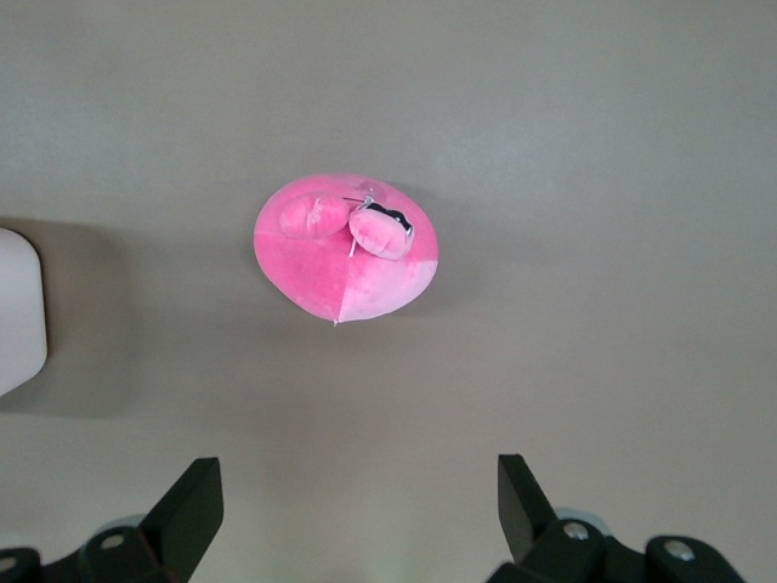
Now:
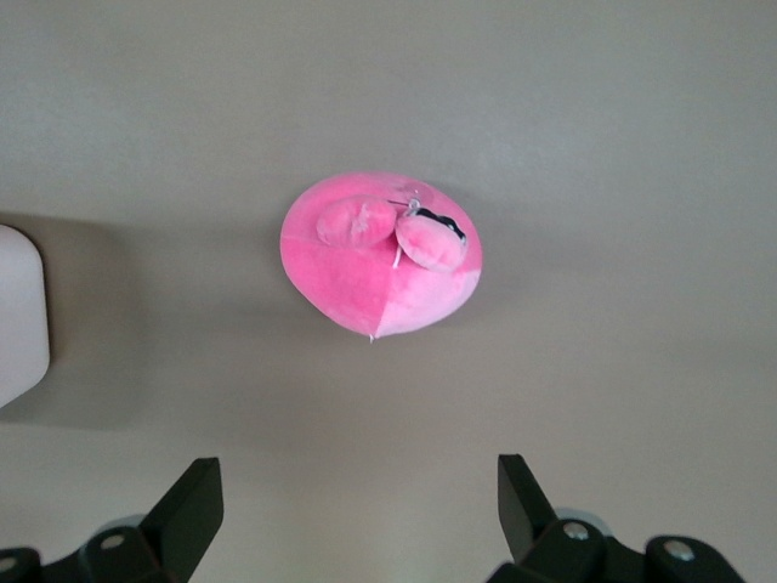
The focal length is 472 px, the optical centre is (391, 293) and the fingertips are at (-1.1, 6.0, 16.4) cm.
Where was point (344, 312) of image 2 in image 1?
[309, 299]
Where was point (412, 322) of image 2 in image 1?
[371, 307]
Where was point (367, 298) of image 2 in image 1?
[328, 285]
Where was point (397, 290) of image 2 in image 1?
[354, 277]
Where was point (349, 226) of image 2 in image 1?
[305, 219]
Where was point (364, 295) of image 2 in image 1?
[326, 282]
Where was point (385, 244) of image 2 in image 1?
[342, 236]
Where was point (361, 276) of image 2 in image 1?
[321, 265]
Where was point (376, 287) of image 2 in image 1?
[336, 274]
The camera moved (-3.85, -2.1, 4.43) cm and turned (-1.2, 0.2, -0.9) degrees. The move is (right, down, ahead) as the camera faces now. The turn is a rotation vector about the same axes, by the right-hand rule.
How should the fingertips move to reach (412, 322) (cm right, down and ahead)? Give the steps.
In image 1: (371, 307)
Lens distortion: small
Without the rotation = (371, 307) rotated by (1.2, -0.2, 0.9) degrees = (369, 297)
Disparity in x = 369 - 412 = -43 px
Pixels from centre = 369 - 391 = -22 px
Depth = (focal length * move right - pixels from centre * move ahead) / disparity = (472 * (-3.85) - (-22) * 4.43) / (-43) = (-1817.2 - (-97.46)) / (-43) = -1719.74 / (-43) = 40.0 cm
Right of the camera = (x - centre x) * depth / focal length = (412 - 391) * 40.0 / 472 = 1.8 cm
Down from the camera = (y - centre y) * depth / focal length = (322 - 293) * 40.0 / 472 = 2.5 cm
From the fingertips = (right, down, depth) - fingertips = (1.8, 2.5, 40.0) - (-1.1, 6.0, 16.4) = (2.9, -3.5, 23.6) cm
Is that point where the fingertips would close? no
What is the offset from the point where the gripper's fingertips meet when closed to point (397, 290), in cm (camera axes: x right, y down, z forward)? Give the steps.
In image 1: (354, 277)
Lens distortion: small
Without the rotation = (354, 277) rotated by (1.2, -0.2, 0.9) degrees = (353, 266)
Disparity in x = 353 - 397 = -44 px
Pixels from centre = 353 - 391 = -38 px
Depth = (focal length * move right - pixels from centre * move ahead) / disparity = (472 * (-3.85) - (-38) * 4.43) / (-44) = (-1817.2 - (-168.34)) / (-44) = -1648.86 / (-44) = 37.5 cm
Right of the camera = (x - centre x) * depth / focal length = (397 - 391) * 37.5 / 472 = 0.5 cm
Down from the camera = (y - centre y) * depth / focal length = (290 - 293) * 37.5 / 472 = -0.2 cm
From the fingertips = (right, down, depth) - fingertips = (0.5, -0.2, 37.5) - (-1.1, 6.0, 16.4) = (1.6, -6.2, 21.1) cm
Is that point where the fingertips would close? no
